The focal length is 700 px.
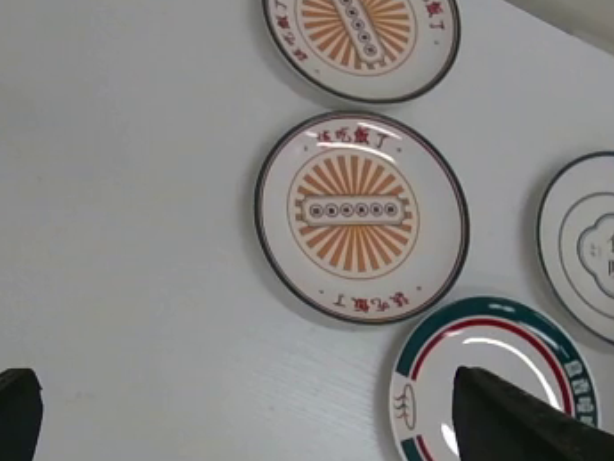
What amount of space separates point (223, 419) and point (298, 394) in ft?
0.194

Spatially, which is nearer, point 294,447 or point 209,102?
point 294,447

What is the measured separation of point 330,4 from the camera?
629 mm

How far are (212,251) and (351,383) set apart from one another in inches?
5.72

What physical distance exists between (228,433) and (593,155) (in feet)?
1.315

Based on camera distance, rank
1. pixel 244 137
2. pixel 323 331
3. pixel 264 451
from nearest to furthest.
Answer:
1. pixel 264 451
2. pixel 323 331
3. pixel 244 137

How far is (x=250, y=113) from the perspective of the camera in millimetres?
575

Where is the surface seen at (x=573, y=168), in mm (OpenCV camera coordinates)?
(232, -53, 628)

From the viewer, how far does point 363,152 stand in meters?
0.585

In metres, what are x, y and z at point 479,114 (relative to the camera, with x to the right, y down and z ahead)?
(0.151, -0.100, 0.635)

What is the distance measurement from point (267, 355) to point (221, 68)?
23.8 centimetres

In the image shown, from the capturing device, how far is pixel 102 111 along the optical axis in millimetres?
543

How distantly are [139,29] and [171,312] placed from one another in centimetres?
23.5

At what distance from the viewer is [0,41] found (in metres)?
0.540

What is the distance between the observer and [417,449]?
513mm

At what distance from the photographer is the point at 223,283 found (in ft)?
1.714

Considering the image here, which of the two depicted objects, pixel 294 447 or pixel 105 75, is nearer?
pixel 294 447

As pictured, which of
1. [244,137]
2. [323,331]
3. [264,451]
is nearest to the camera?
[264,451]

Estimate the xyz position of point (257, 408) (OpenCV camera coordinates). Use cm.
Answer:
(-3.7, 13.0, 49.9)

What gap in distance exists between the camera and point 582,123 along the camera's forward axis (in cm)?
66.3

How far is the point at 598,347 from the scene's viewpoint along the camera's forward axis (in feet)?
1.937

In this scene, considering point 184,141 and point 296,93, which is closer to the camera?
point 184,141

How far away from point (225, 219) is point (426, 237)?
0.166 m
